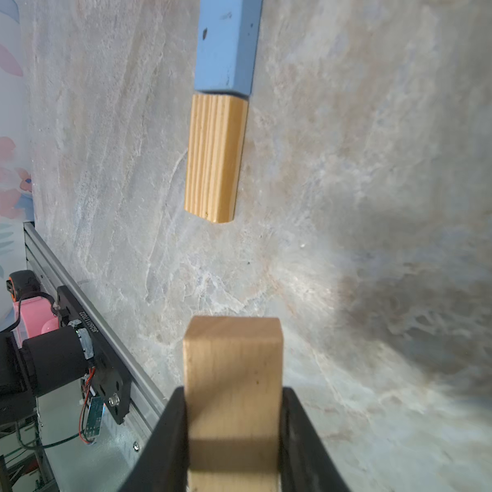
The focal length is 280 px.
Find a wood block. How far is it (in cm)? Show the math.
Position in the image: (232, 347)
Endpoints: (185, 404), (280, 404)
Apparent size = 280 − 185 = 95 px
Physical size ≈ 2.9 cm
Depth = focal length × physical size ÷ apparent size = 280 × 2.9 ÷ 95 = 8.5 cm
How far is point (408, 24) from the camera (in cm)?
9.6
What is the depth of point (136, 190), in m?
0.232
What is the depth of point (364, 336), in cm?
12.0
